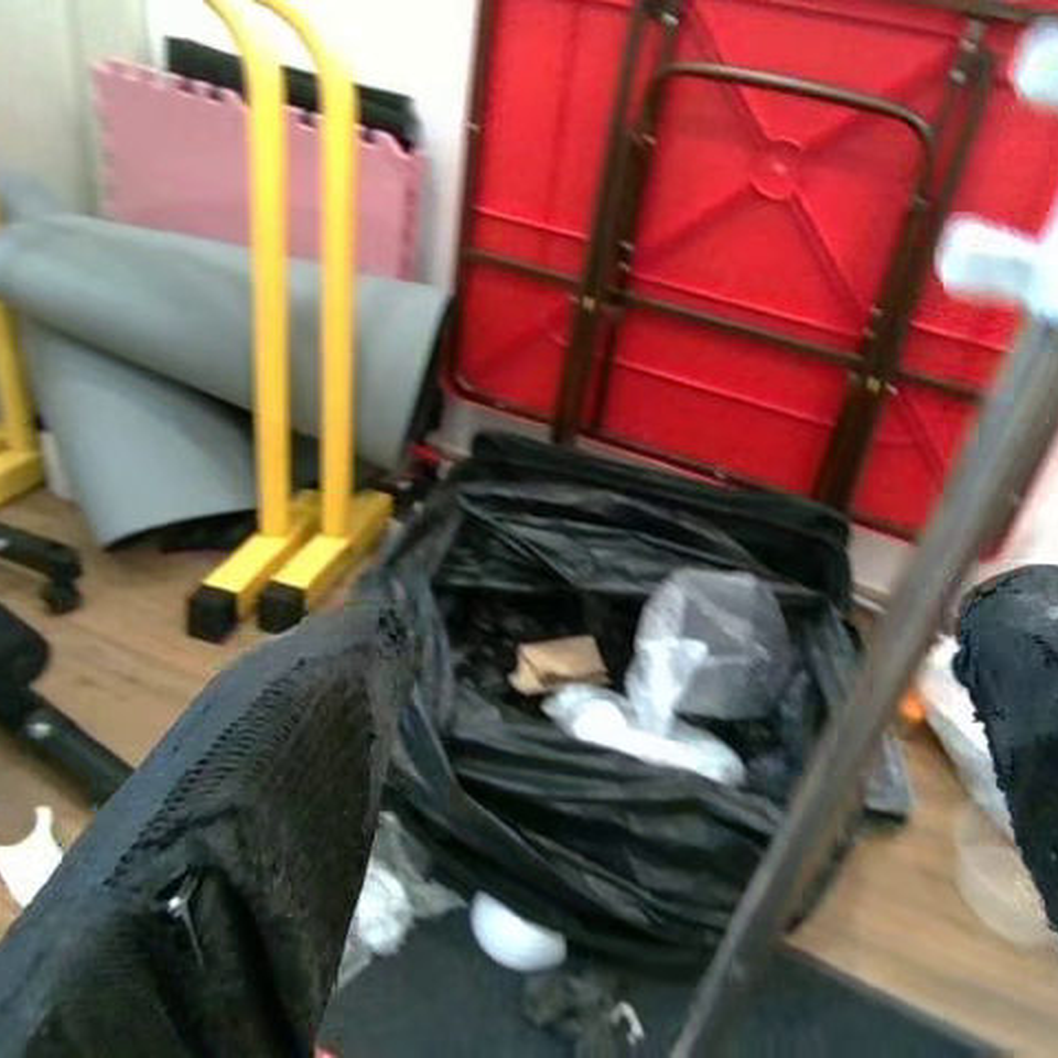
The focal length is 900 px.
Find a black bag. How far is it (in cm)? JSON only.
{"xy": [543, 541], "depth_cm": 93.0}
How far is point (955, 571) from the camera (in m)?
0.238
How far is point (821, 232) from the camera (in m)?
1.099
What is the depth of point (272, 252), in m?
1.036
